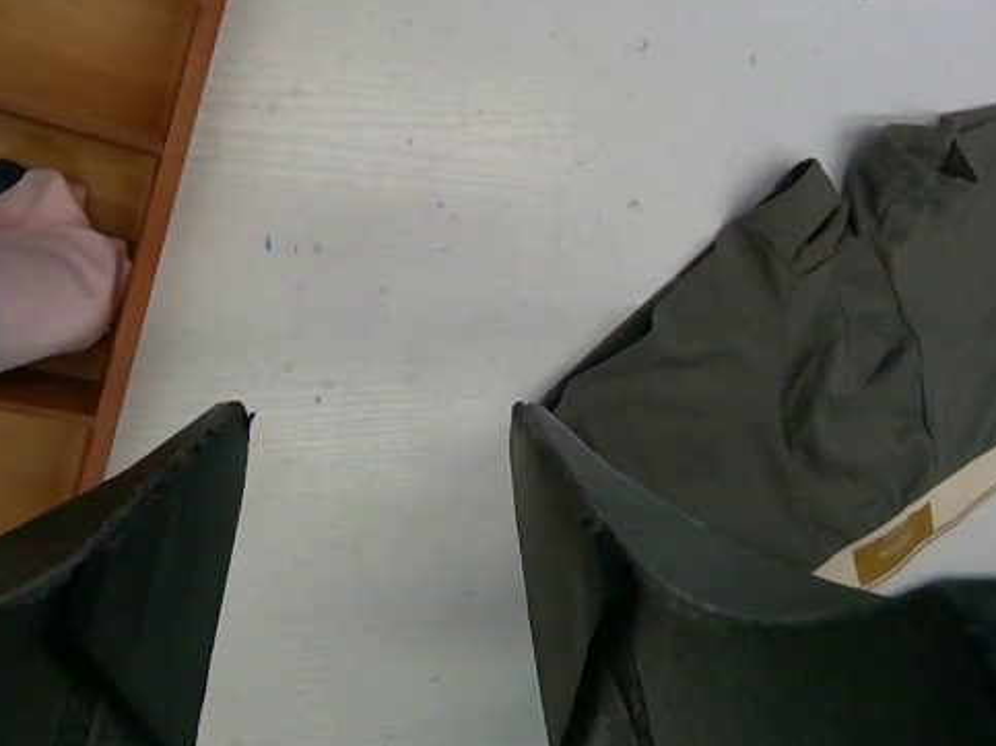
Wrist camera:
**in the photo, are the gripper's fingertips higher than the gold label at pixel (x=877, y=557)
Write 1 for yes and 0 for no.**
1

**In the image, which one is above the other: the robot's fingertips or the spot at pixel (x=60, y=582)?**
the robot's fingertips

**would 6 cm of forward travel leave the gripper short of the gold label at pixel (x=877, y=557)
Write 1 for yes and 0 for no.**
1

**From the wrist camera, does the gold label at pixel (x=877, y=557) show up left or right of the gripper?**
right

